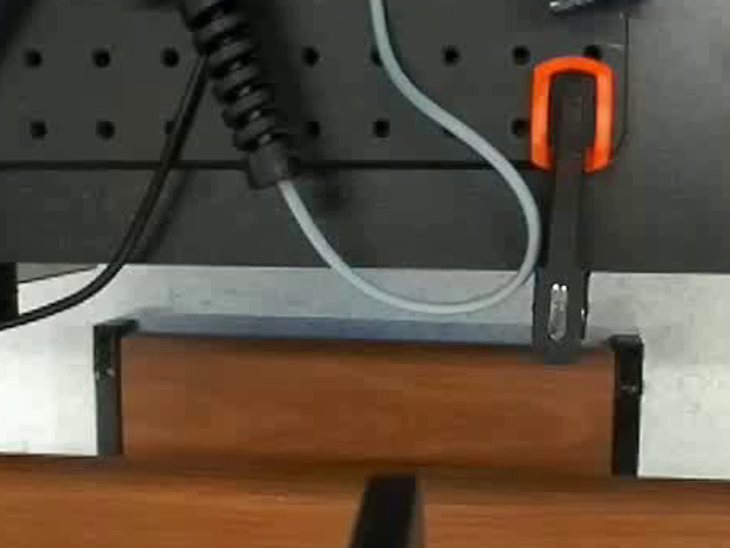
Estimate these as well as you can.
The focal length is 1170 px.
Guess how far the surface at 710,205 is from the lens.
~42.6cm
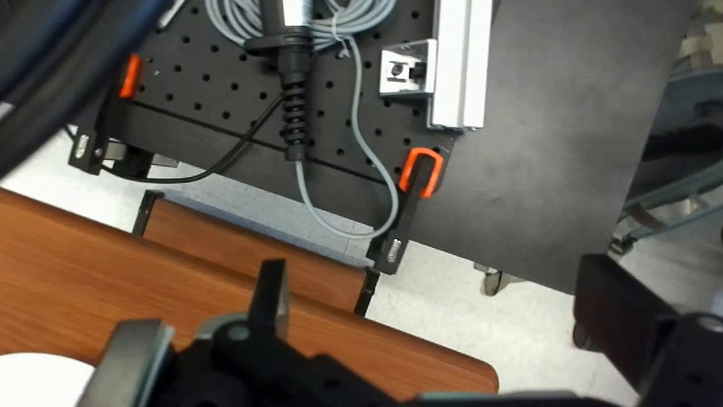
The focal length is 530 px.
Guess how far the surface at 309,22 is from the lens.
~41.1cm
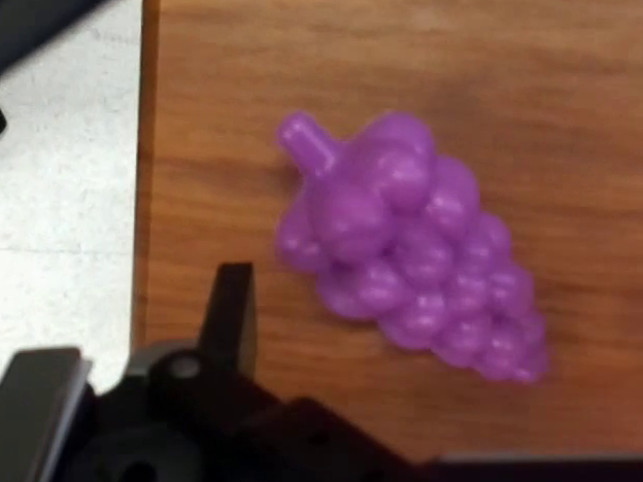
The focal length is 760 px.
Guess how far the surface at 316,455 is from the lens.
~8.9cm
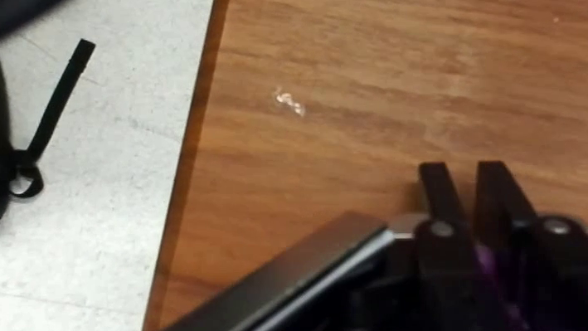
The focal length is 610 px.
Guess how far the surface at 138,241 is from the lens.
~86.1cm
